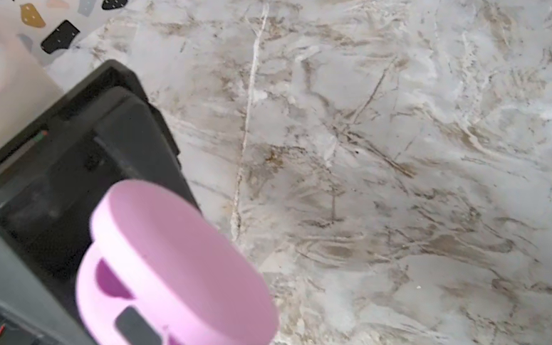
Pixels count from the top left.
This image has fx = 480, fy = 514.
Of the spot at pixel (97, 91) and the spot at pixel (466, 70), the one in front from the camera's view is the spot at pixel (97, 91).
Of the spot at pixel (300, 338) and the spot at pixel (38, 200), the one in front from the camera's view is the spot at pixel (38, 200).
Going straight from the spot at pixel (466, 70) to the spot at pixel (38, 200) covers 17.8 inches.
